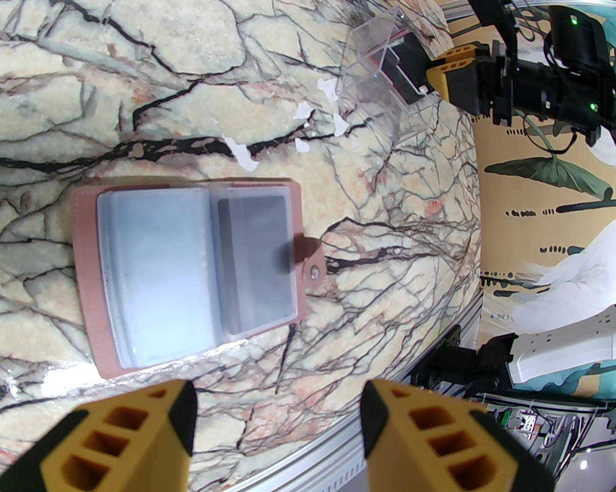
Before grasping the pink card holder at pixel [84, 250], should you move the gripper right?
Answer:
No
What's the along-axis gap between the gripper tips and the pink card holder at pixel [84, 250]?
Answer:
63 millimetres
